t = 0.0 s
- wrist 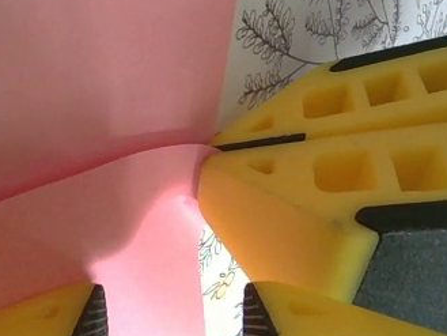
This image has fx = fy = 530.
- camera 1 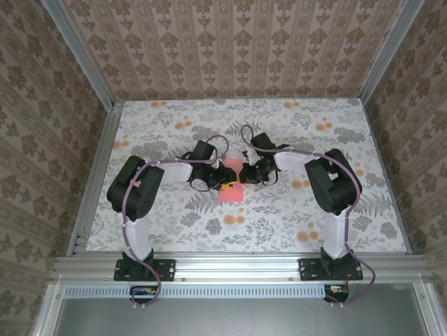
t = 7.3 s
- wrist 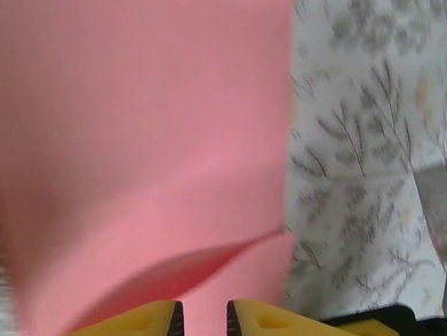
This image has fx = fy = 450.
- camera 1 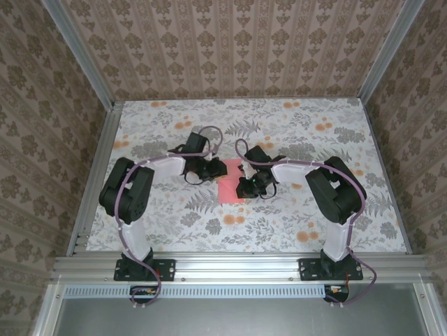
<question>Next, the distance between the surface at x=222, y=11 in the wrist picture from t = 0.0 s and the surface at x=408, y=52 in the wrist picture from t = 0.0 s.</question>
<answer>Around 4.3 centimetres.</answer>
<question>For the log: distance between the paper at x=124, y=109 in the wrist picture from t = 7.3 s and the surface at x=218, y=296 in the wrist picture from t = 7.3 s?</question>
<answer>That's roughly 7.3 centimetres.</answer>
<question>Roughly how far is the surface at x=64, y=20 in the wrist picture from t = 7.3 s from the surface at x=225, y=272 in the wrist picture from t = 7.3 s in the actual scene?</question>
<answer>Straight line: 9.4 centimetres.</answer>
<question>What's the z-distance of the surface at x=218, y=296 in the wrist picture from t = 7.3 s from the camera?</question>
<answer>14.9 centimetres from the camera.</answer>
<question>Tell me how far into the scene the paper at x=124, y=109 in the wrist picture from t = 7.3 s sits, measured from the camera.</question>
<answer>Close to 11.0 centimetres.</answer>
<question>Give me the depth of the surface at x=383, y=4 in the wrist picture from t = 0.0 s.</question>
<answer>Roughly 17.3 centimetres.</answer>
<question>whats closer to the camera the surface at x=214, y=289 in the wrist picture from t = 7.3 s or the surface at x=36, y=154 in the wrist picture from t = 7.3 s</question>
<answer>The surface at x=36, y=154 in the wrist picture from t = 7.3 s.</answer>
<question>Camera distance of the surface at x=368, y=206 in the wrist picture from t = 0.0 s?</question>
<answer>The camera is 8.7 centimetres from the surface at x=368, y=206 in the wrist picture from t = 0.0 s.</answer>
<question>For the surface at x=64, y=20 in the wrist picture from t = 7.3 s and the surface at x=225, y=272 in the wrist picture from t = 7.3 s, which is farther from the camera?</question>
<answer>That's the surface at x=225, y=272 in the wrist picture from t = 7.3 s.</answer>
